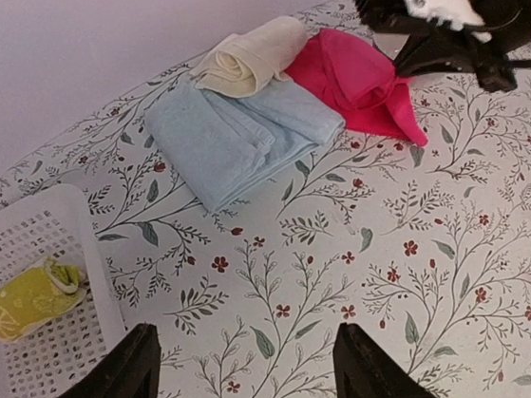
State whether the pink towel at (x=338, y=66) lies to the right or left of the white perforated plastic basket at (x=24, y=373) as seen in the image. right
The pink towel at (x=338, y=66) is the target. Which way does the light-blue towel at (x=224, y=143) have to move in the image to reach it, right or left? right
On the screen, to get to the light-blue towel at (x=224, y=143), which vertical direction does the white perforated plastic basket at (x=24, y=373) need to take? up
